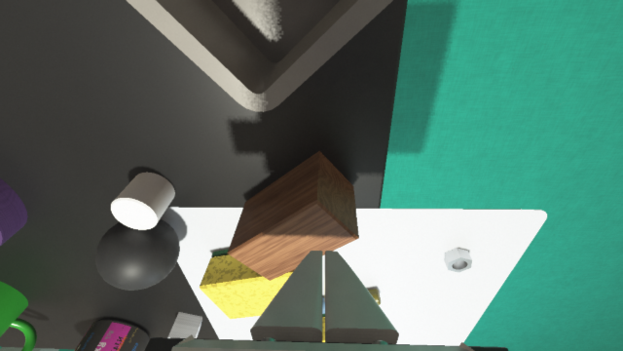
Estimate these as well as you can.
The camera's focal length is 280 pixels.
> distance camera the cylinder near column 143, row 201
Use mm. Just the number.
187
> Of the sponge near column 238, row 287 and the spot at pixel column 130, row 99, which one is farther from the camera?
sponge near column 238, row 287
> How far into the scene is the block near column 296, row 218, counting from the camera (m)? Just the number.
0.156
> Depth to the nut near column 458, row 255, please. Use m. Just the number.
0.236
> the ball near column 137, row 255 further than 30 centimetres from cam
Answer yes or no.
No.
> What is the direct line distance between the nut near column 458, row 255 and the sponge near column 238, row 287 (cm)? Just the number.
18.6
